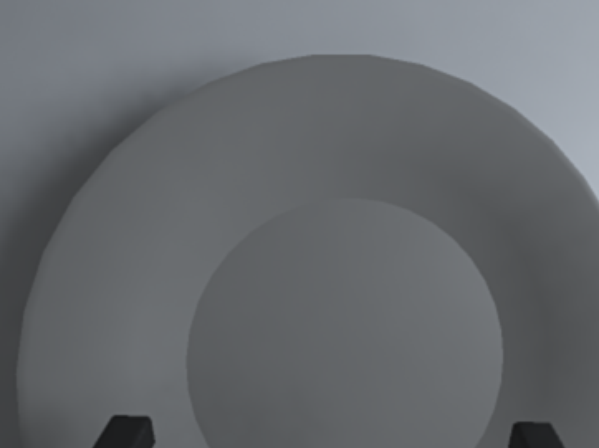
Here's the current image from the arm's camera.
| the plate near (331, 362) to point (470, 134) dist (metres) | 0.097 |
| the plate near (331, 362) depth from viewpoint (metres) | 0.174 |
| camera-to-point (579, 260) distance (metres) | 0.171 |
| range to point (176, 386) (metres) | 0.167 |
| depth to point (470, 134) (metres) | 0.173 |
